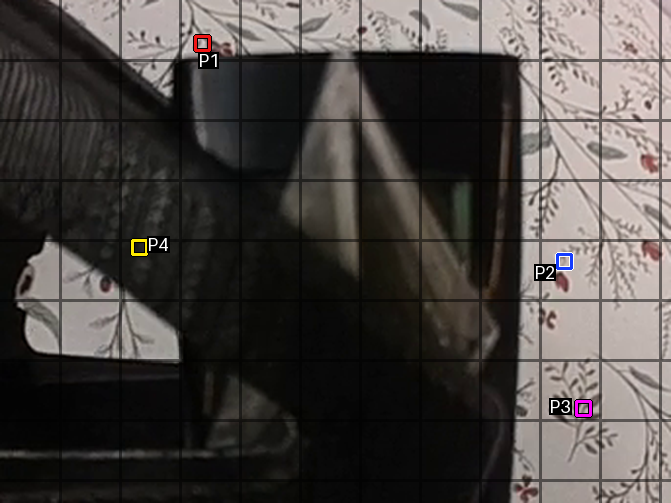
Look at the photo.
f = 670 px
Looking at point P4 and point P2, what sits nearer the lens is point P4.
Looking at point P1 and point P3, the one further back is point P1.
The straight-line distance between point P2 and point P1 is 25.4 cm.
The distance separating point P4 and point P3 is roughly 31.3 cm.
